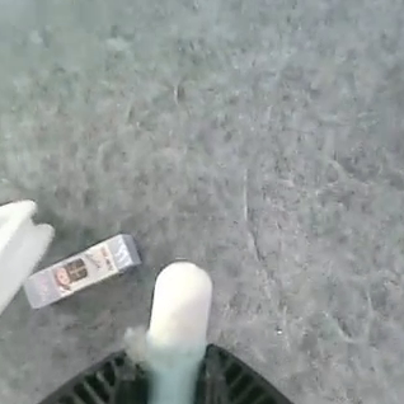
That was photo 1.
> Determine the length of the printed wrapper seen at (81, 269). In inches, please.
2.6 in
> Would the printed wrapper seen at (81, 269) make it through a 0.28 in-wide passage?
no
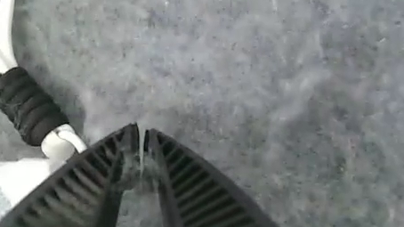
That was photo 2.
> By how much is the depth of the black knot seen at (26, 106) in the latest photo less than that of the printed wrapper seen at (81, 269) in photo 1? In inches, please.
5.6 in
